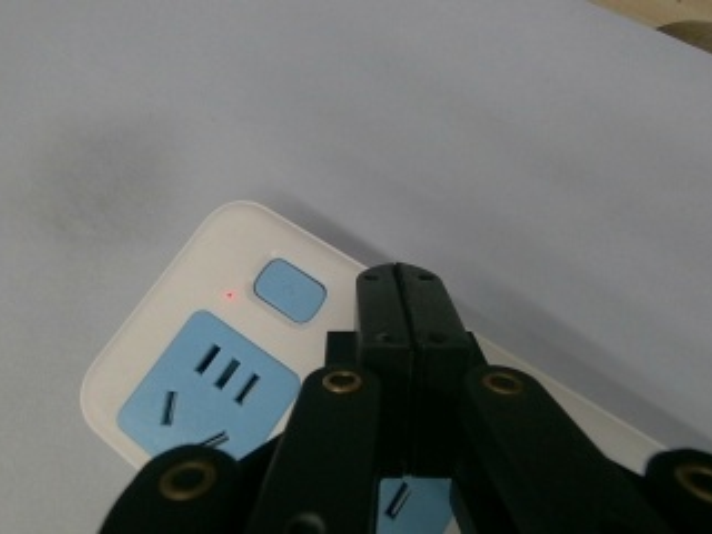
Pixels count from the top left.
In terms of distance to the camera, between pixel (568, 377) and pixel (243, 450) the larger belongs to pixel (568, 377).
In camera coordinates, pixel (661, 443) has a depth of 5.0 inches.
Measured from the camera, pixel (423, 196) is 6.1 inches away.
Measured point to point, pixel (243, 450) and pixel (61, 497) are 2.8 inches apart.
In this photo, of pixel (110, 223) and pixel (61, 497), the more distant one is pixel (110, 223).
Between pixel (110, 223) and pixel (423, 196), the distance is 4.2 inches.
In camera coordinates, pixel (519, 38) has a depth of 6.7 inches.
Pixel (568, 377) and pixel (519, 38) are 4.6 inches apart.
